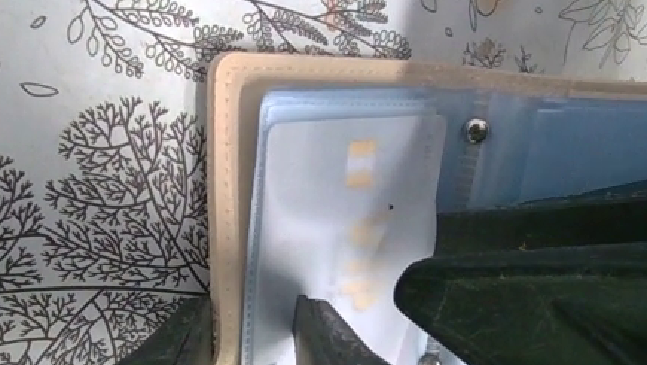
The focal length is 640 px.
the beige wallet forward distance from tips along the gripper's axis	32 mm.
